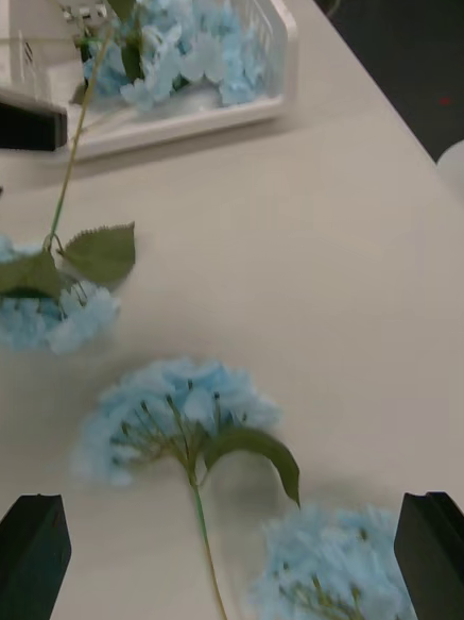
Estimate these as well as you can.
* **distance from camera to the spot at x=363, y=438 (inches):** 15.6
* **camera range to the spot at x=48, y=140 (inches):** 9.0
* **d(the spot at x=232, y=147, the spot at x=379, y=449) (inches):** 16.8
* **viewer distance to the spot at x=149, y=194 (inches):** 21.4
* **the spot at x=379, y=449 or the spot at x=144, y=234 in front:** spot at x=379, y=449
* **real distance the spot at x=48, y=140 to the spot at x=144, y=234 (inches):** 11.2
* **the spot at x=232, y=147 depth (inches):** 22.8
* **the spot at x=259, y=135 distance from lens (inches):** 23.2
